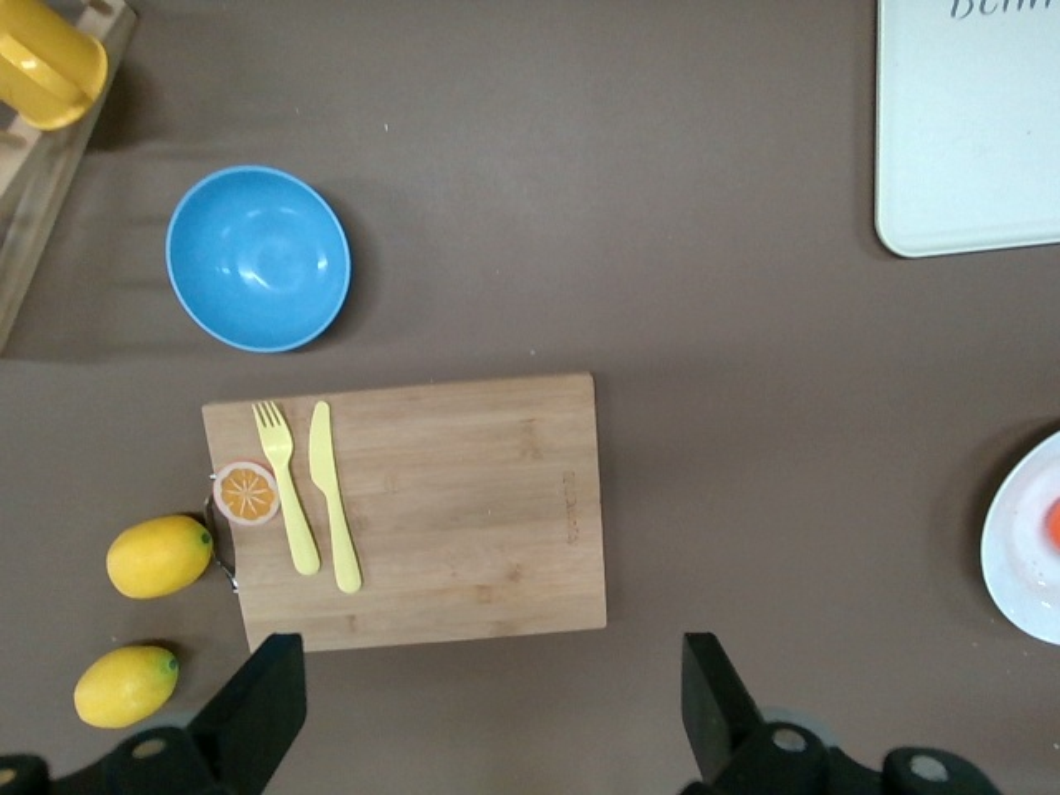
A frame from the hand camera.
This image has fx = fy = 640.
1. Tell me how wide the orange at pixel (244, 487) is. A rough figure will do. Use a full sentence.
Width-wise, the orange at pixel (244, 487) comes in at 2 inches.
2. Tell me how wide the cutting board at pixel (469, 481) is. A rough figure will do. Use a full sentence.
For the cutting board at pixel (469, 481), the width is 13 inches.
